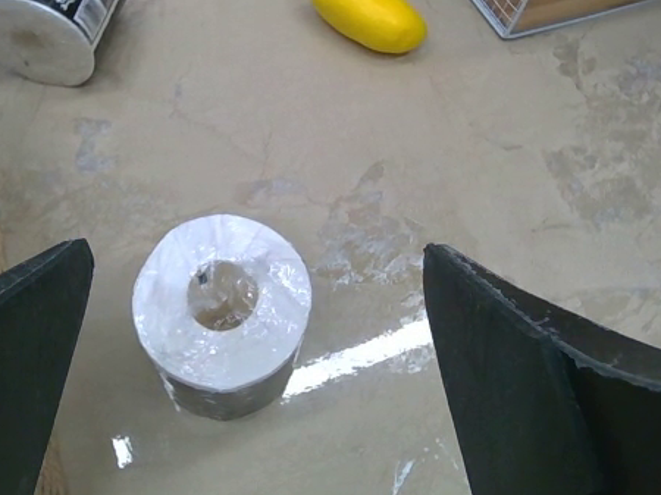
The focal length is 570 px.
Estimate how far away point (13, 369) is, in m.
0.10
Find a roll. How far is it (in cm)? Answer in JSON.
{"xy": [221, 306], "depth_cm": 31.1}
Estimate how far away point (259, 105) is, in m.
0.52
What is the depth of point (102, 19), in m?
0.48
